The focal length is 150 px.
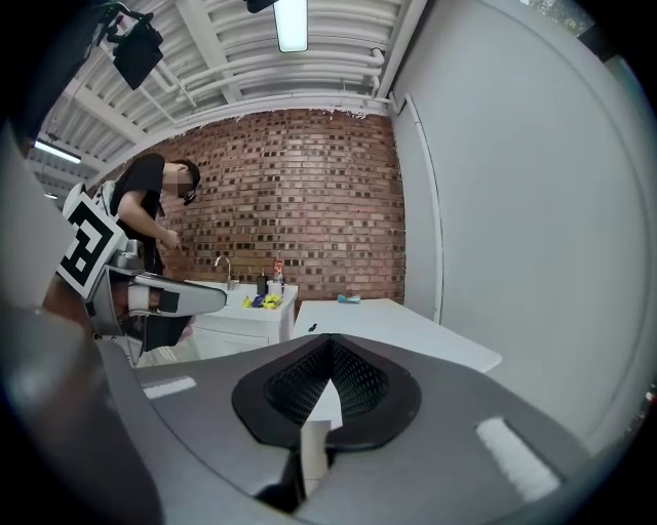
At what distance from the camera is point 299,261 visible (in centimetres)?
111.0

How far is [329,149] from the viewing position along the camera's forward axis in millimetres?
1129

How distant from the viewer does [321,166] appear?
3.691 ft

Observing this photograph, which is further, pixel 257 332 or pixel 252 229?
pixel 252 229

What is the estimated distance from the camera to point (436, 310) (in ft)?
2.45

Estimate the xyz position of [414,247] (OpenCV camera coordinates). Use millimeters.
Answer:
(607, -84, 1041)

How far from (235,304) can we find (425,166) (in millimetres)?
1531

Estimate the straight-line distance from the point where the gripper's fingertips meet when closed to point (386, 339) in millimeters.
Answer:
470

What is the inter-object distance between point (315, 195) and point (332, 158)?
14.22 inches

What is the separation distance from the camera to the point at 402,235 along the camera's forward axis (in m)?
1.15

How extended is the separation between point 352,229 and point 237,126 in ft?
4.94

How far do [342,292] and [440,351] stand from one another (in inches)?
31.61

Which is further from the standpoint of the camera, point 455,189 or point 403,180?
point 403,180

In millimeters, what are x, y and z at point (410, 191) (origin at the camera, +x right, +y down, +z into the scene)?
(610, -523, 1054)

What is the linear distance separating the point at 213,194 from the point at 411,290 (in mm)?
1784

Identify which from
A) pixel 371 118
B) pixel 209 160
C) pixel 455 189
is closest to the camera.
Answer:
pixel 455 189

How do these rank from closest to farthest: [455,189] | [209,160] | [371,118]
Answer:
[455,189], [209,160], [371,118]

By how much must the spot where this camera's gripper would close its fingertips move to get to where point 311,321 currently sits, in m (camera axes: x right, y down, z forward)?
(-0.077, 0.219, 0.535)

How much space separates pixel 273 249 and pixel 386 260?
856 mm

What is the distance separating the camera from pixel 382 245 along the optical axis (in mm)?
1144

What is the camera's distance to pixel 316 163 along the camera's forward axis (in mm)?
1123

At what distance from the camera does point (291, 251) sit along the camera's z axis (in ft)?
3.63

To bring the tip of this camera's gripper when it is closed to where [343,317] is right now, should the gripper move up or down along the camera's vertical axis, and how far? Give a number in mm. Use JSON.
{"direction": "down", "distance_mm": 221}

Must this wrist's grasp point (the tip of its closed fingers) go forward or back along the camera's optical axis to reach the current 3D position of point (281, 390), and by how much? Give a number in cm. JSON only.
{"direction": "back", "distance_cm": 5.3}

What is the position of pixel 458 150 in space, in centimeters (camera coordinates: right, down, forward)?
(64.1, -54.8, 54.2)

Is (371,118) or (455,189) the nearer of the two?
(455,189)

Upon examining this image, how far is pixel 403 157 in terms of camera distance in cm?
107.7
